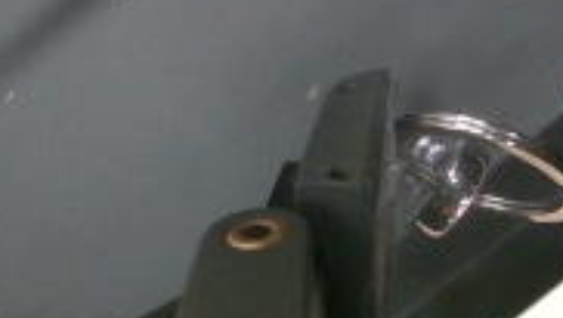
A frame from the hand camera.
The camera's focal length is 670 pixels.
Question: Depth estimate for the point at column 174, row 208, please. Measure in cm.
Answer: around 16.2 cm

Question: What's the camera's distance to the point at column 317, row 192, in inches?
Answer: around 3.0 in

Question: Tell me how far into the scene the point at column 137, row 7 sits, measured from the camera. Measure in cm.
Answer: around 15.2 cm

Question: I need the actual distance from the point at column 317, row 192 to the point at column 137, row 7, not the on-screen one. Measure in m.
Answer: around 0.091 m

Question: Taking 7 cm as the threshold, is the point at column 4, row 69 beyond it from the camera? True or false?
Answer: true

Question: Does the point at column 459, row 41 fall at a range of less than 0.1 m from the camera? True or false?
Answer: false

